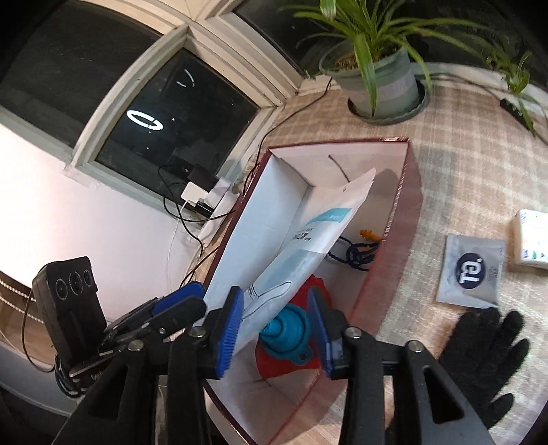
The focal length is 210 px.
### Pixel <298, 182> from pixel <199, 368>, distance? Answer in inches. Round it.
12 inches.

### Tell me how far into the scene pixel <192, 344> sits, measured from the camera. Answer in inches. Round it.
3 inches.

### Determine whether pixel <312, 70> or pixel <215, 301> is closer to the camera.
Pixel <215, 301>.

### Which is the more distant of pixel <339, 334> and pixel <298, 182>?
Pixel <298, 182>.

